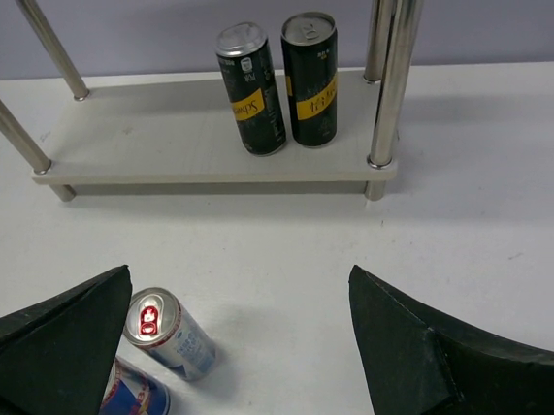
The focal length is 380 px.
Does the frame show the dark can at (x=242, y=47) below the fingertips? Nope.
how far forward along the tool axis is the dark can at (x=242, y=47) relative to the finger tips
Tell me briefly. 29.5 cm along the approach axis.
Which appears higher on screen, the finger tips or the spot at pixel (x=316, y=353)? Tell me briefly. The finger tips are higher in the image.
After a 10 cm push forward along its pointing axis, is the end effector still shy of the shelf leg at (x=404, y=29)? Yep
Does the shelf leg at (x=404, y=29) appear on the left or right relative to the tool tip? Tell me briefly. Easy: right.
